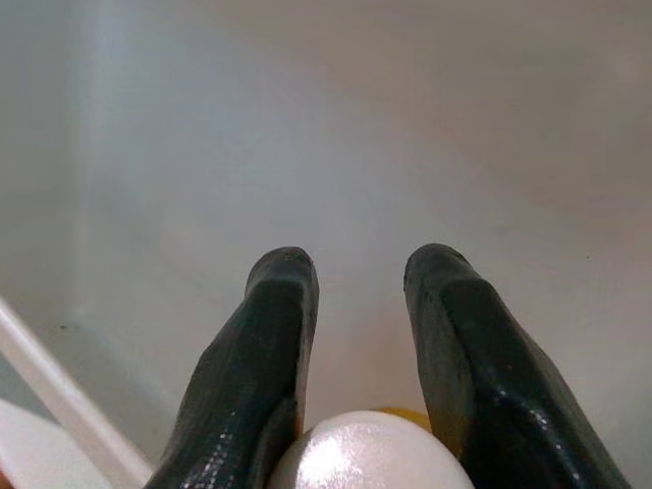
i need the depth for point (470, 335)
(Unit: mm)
about 65 mm
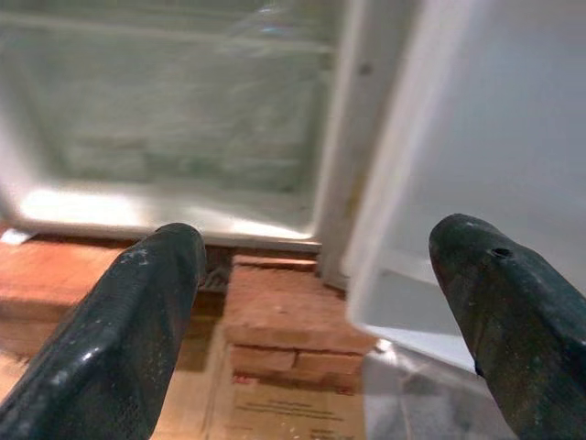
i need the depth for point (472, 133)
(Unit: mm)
about 227 mm
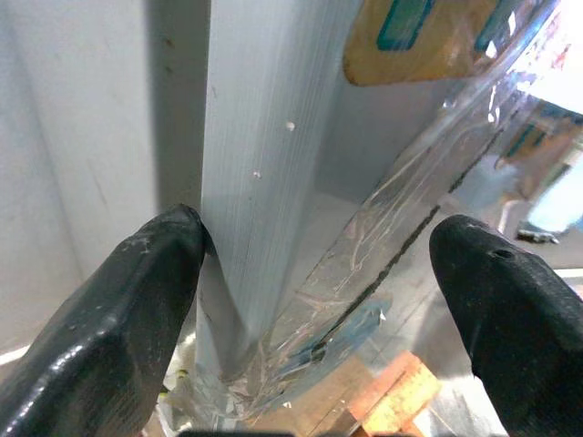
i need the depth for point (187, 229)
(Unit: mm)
about 87 mm
